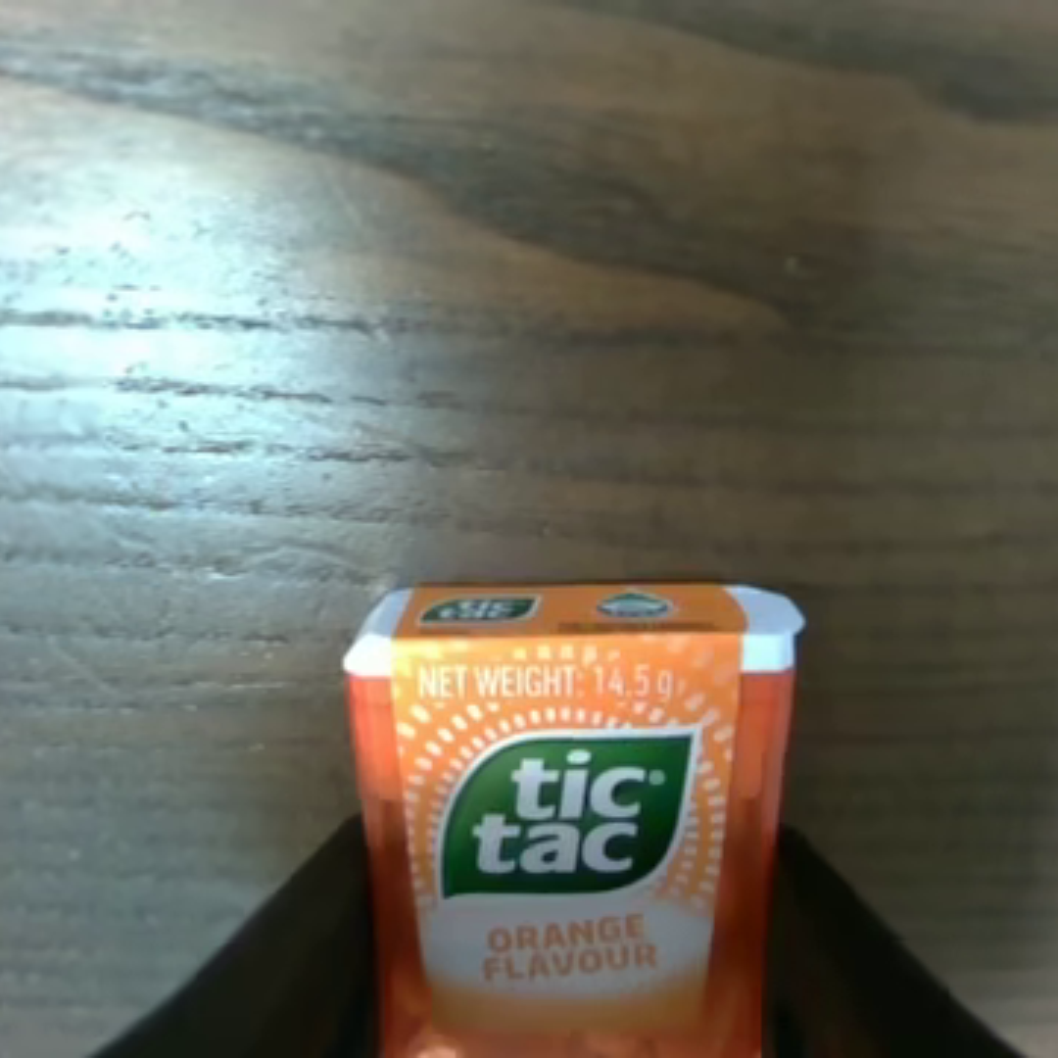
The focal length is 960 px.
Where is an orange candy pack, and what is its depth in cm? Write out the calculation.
Pixel: (568, 709)
Edge pixels: (365, 821), (777, 821)
Apparent span = 777 − 365 = 412 px
Actual span ≈ 3.4 cm
Depth = focal length × actual span ÷ apparent span = 960 × 3.4 ÷ 412 = 7.9 cm
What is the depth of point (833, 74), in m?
0.09
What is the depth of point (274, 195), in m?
0.09
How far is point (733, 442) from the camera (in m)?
0.10
